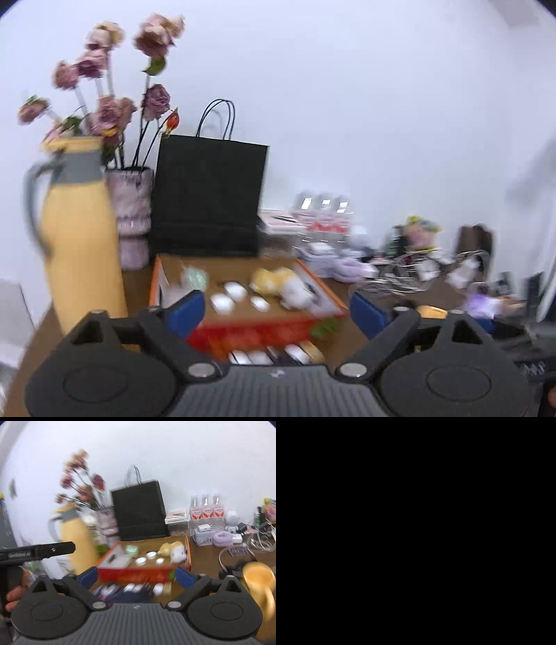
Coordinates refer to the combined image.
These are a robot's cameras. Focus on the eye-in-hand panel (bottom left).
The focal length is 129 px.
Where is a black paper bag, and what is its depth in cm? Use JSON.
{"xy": [139, 512], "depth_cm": 61.0}
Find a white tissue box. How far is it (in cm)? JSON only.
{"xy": [115, 561], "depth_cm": 52.5}
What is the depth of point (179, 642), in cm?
3.3
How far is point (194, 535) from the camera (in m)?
0.576
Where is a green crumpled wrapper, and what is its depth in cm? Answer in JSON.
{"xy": [132, 549], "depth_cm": 57.1}
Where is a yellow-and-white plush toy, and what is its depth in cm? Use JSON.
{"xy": [174, 550], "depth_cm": 46.7}
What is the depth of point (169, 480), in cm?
60.0
